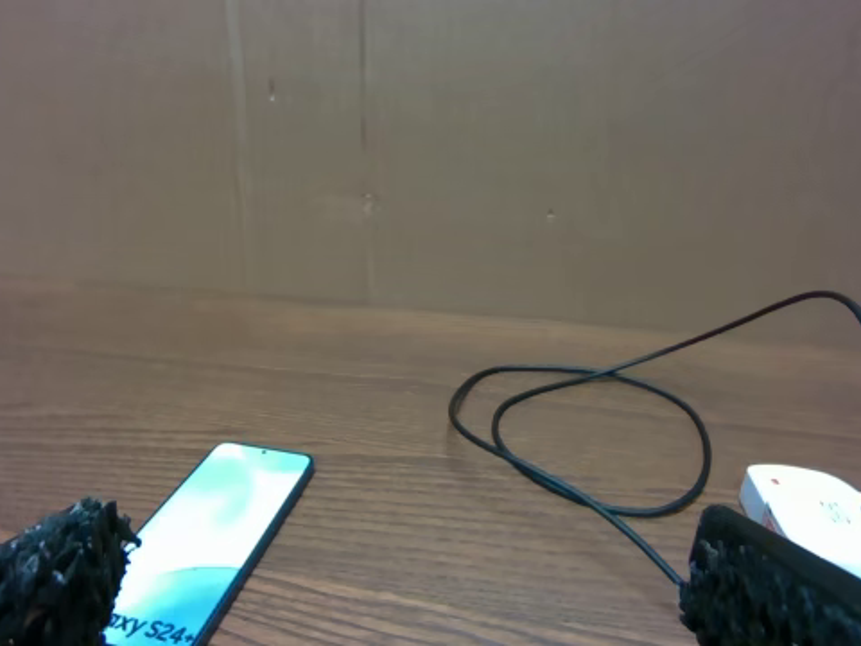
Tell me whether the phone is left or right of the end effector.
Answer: left
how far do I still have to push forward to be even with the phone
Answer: around 0.189 m
